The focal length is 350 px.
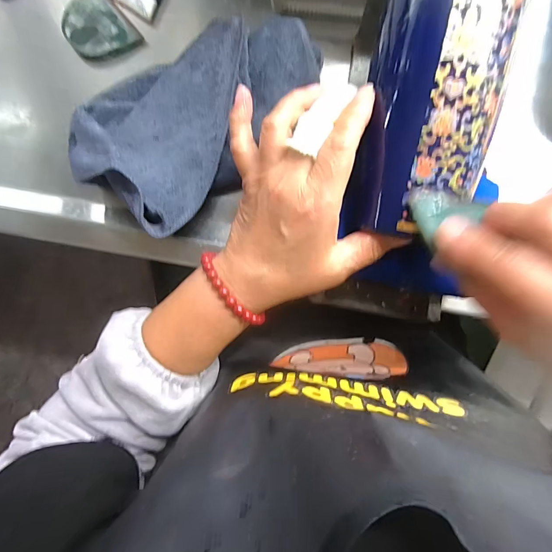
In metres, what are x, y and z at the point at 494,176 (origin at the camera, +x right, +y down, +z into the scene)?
(0.236, -0.108, 0.373)

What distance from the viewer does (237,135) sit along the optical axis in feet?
0.761

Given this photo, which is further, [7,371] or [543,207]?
[7,371]

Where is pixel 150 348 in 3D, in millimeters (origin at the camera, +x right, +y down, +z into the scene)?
(-91, 52, 257)

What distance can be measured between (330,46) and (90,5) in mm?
243

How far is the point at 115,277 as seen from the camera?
3.218 feet

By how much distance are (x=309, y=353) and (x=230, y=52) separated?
277 mm

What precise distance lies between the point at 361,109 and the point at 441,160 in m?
0.057

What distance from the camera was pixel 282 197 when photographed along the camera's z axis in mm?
213

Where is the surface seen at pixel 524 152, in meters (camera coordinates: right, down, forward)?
(0.250, -0.124, 0.347)

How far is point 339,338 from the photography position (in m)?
0.368

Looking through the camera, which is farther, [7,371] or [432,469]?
[7,371]

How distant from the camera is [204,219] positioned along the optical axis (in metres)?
0.332

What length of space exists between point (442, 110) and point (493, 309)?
111 mm

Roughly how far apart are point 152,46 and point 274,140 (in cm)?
22.6

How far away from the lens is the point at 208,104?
292 mm

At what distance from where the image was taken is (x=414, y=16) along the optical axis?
204 mm

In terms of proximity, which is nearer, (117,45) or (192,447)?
(192,447)

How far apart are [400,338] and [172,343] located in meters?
0.219

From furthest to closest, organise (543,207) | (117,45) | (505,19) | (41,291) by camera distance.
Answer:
(41,291)
(117,45)
(505,19)
(543,207)

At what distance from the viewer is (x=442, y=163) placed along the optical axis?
20.0 cm

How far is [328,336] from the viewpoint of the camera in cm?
36.9

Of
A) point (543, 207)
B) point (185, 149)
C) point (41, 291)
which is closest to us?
point (543, 207)
